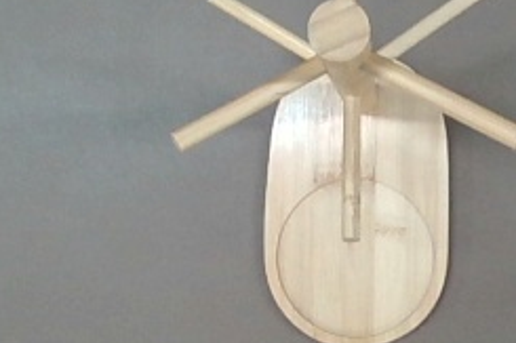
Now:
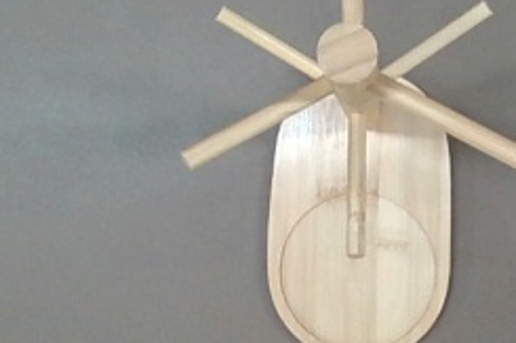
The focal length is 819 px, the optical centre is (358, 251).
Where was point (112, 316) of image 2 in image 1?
[108, 304]
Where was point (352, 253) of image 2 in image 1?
[348, 237]
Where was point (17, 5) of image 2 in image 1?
out of view
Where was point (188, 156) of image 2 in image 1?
[179, 138]
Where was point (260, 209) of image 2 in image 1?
[256, 195]
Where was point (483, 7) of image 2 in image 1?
out of view
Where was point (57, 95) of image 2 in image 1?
[51, 82]
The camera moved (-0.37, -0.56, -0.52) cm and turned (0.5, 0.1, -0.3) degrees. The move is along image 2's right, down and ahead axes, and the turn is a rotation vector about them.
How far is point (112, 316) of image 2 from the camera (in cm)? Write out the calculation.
Same point in image 1: (108, 304)
Lens distortion: small
Corrected for the turn = (108, 304) rotated by (-0.5, -0.1, 0.3) degrees = (106, 310)
Parallax in x = 106 - 112 = -6 px, too small to triangulate
Depth: about 63.7 cm
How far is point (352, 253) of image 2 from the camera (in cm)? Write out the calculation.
Same point in image 1: (348, 237)
Lens distortion: small
Corrected for the turn = (348, 237) rotated by (-0.5, -0.1, 0.3) degrees = (347, 244)
Parallax in y = 244 - 253 = -9 px, too small to triangulate
Depth: about 60.8 cm
